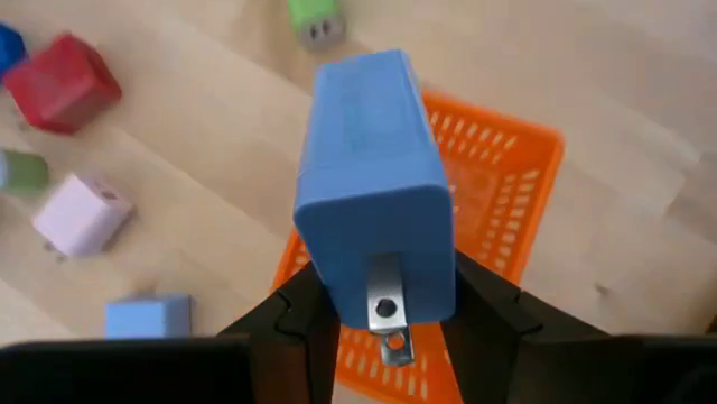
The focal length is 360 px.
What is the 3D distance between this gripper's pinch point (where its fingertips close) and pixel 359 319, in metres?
0.028

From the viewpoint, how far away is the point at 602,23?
0.750ft

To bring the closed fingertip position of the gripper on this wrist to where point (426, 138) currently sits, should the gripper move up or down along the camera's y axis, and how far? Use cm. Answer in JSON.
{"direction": "up", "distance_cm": 3.1}

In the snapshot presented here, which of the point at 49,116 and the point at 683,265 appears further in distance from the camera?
the point at 49,116

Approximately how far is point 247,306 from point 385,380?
0.109 m

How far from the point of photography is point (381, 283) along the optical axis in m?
0.073

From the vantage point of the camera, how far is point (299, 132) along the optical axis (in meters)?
0.248

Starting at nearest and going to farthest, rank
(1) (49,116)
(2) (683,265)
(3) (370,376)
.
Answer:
(3) (370,376)
(2) (683,265)
(1) (49,116)

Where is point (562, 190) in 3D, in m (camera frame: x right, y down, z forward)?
(0.129, -0.007, 0.226)

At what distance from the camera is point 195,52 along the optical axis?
0.261m

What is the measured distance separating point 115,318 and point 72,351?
0.234m

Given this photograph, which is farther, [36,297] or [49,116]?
[36,297]

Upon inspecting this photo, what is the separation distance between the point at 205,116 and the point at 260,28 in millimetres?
73

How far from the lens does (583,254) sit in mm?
222

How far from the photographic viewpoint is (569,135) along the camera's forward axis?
8.95 inches

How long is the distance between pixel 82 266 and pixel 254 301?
133mm

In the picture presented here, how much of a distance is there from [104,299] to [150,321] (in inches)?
2.52

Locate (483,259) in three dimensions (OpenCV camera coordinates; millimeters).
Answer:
(75, 35, 216)

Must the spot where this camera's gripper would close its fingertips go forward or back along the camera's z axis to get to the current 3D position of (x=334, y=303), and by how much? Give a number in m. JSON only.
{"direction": "back", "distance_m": 0.027}

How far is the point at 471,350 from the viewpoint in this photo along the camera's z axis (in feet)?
0.252

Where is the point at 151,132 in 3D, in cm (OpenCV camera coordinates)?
(-14.9, -4.9, 26.2)

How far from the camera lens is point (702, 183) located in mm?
217

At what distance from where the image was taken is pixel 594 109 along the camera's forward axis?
226 mm

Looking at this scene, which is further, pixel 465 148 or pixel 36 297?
pixel 36 297

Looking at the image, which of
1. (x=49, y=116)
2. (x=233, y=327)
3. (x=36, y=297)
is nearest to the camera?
(x=233, y=327)

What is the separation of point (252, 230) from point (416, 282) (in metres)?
0.190

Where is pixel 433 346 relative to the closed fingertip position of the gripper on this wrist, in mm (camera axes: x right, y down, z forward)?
(35, 70, 111)
